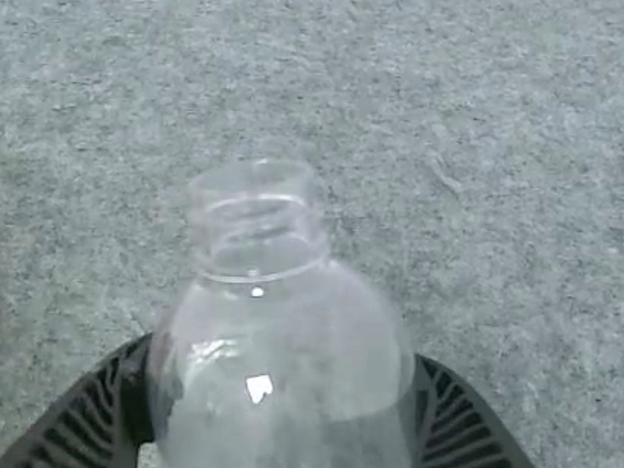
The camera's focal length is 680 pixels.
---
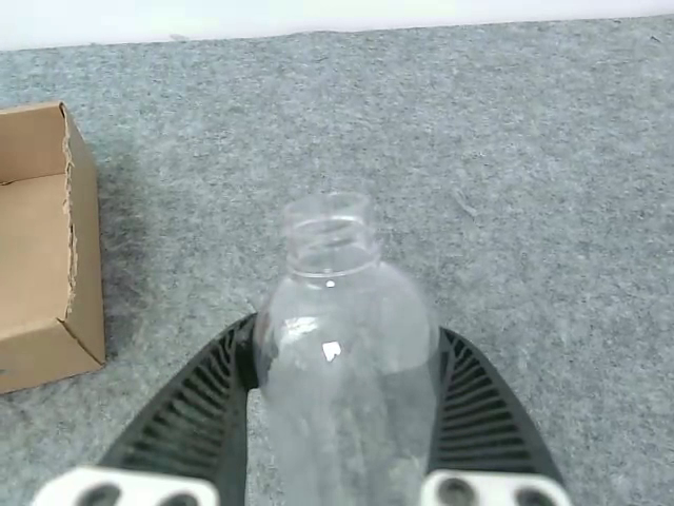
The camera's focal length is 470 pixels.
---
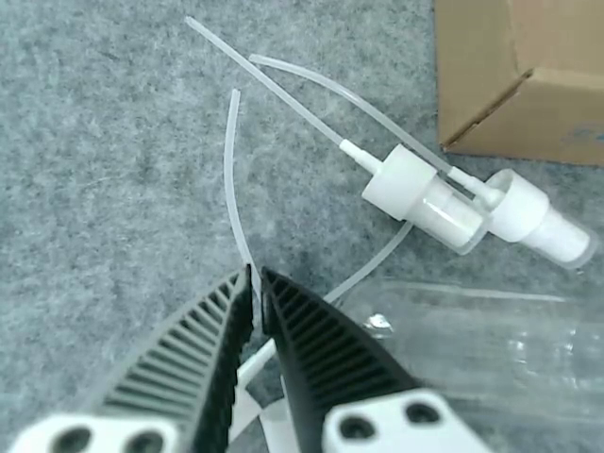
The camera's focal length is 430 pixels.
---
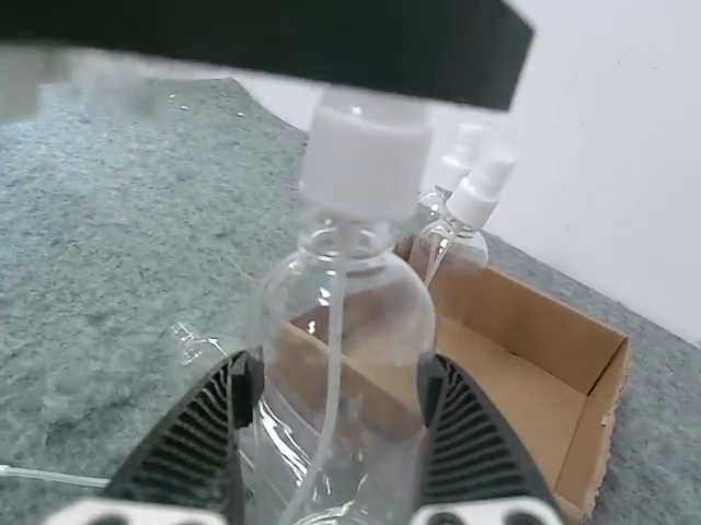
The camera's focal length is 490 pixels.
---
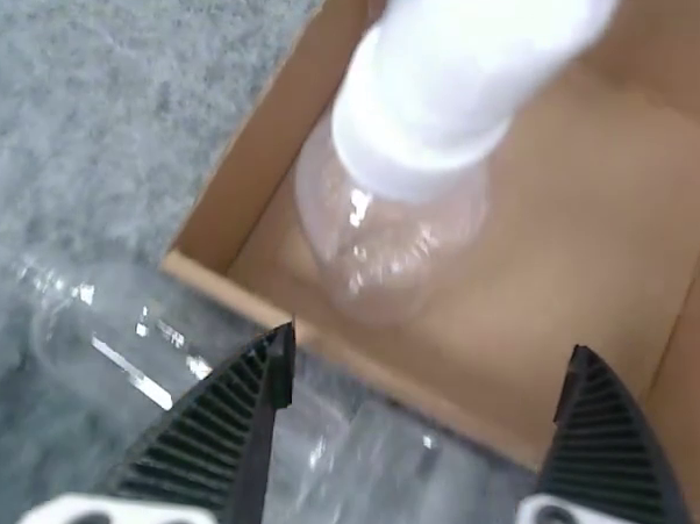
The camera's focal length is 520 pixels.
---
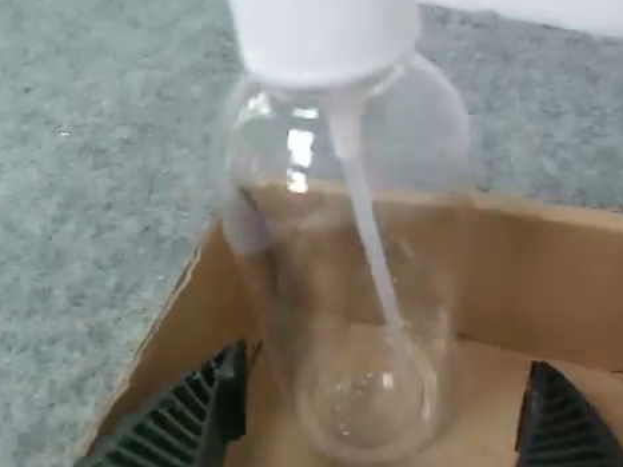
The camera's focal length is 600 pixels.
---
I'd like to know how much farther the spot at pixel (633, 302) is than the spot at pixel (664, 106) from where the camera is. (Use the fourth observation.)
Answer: ~7.7 centimeters
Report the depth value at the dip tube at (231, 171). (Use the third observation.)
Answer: ~17.6 centimeters
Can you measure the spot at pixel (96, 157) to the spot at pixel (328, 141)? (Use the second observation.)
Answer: ~16.9 centimeters
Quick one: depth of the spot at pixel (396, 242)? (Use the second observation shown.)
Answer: ~29.0 centimeters
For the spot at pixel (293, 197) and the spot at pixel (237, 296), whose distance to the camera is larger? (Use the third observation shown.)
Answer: the spot at pixel (293, 197)
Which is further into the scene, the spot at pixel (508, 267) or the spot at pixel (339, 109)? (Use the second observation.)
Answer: the spot at pixel (339, 109)
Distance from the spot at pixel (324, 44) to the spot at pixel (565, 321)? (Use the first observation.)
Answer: ~19.2 centimeters
